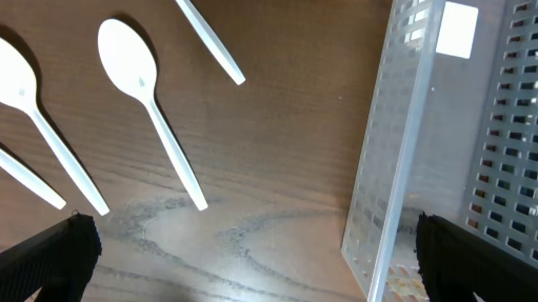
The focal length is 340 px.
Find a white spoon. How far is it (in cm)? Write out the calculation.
Location: (127, 59)
Edges: (107, 20), (202, 210)
Apparent span = √((202 - 107)² + (210 - 20)²) = 212 px
Real span ≈ 17.1 cm
Depth = focal length · real span / apparent span = 340 · 17.1 / 212 = 27.4 cm
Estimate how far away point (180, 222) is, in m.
0.29
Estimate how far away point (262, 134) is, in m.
0.29
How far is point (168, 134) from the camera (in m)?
0.28
